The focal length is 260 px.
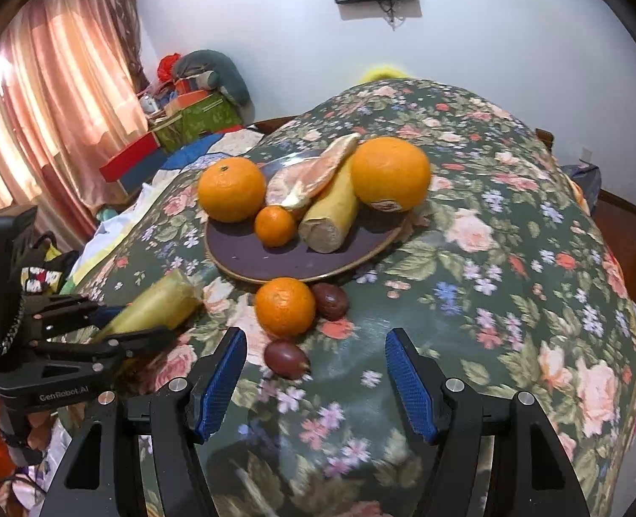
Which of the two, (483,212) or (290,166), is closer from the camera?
(483,212)

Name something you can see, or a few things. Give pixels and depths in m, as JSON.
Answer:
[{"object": "table", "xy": [513, 242], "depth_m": 0.171}, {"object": "plate", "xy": [254, 255], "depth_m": 0.214}, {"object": "small mandarin", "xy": [274, 225], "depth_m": 0.200}]

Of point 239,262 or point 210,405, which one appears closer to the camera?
point 210,405

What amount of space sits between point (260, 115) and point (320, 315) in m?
1.767

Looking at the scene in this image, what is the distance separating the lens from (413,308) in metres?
0.150

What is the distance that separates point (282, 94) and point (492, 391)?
172.3cm

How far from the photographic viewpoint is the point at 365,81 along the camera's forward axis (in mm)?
1177

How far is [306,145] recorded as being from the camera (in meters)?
0.429

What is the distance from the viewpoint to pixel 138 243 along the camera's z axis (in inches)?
10.46

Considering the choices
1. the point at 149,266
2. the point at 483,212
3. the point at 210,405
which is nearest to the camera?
the point at 210,405

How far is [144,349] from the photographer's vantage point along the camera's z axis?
138 millimetres

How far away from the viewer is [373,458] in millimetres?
96

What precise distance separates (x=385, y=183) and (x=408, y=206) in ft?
0.079

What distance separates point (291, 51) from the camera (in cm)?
115.3

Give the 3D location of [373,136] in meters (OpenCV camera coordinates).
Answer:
(0.094, -0.206, 0.402)

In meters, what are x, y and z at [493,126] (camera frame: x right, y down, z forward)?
(0.330, -0.252, 0.365)

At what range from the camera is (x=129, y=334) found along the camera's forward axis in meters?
0.134

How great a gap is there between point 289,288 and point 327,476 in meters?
0.106
